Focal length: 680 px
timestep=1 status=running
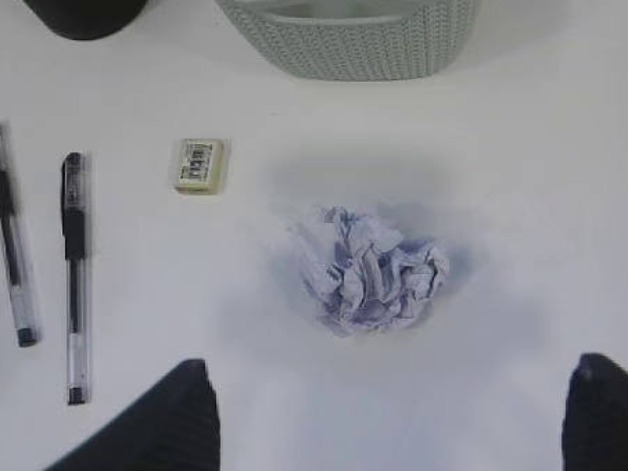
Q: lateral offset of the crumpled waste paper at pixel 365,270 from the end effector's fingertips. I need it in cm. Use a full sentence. I need to move sideways to line up with the crumpled waste paper at pixel 365,270, and the move is 0.6 cm left.
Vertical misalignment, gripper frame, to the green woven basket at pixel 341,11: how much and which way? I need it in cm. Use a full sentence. In the eye-in-hand camera, the up/down gap between the gripper's aim and the green woven basket at pixel 341,11 is 3.5 cm up.
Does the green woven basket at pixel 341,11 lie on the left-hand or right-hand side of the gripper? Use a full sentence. The green woven basket at pixel 341,11 lies to the gripper's left.
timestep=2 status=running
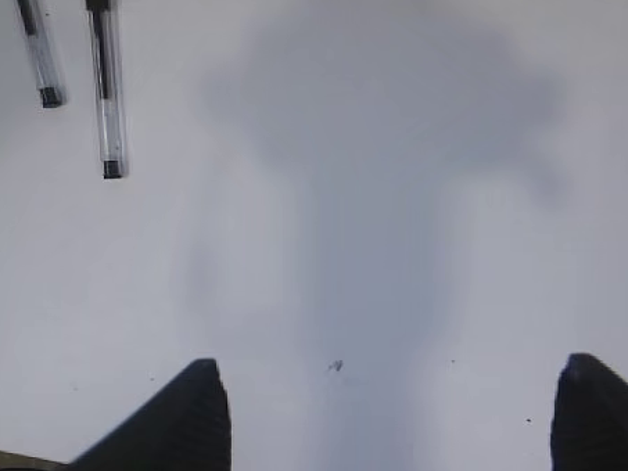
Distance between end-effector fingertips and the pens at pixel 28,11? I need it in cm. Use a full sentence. The separation between the fingertips and the pens at pixel 28,11 measures 31.5 cm.
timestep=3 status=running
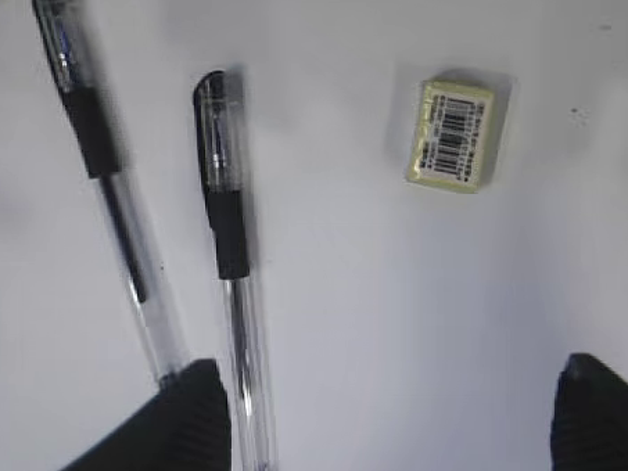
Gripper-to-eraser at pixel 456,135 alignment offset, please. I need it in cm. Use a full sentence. The in-plane displacement between the gripper axis and the eraser at pixel 456,135 amounts to 2.3 cm right and 1.6 cm up.
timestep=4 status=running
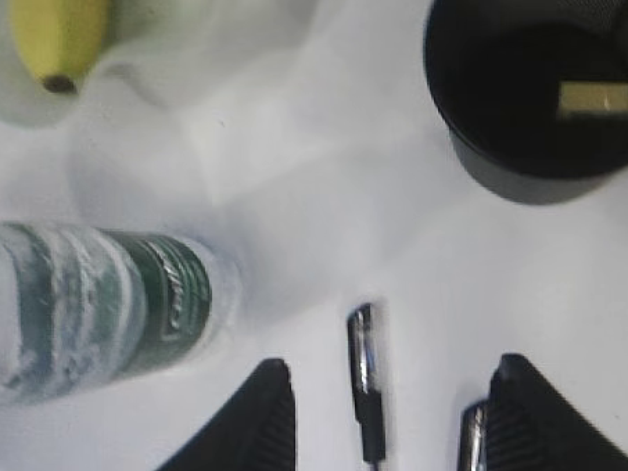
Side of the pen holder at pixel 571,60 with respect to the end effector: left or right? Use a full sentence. The side of the gripper that the pen holder at pixel 571,60 is on is the right.
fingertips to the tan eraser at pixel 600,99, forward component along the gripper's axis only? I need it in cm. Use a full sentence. The approach-axis offset between the TCP and the tan eraser at pixel 600,99 is 16.2 cm.
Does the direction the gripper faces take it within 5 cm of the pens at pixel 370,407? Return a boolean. False
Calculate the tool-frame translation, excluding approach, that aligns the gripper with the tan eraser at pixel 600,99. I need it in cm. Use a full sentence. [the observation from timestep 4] Aligning the claw with the tan eraser at pixel 600,99 in the gripper frame takes 8.7 cm right and 1.1 cm up.
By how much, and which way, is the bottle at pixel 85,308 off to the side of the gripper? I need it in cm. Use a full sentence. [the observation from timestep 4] In the left-right direction, the bottle at pixel 85,308 is displaced from the claw by 8.9 cm left.
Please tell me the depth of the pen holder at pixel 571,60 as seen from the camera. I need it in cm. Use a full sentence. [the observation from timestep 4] Seen from the camera, the pen holder at pixel 571,60 lies at a depth of 28.5 cm.
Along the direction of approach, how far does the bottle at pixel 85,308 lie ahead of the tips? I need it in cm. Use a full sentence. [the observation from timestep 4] The along-axis distance from the fingertips to the bottle at pixel 85,308 works out to 8.0 cm.
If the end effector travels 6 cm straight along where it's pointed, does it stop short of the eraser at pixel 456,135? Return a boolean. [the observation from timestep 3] True
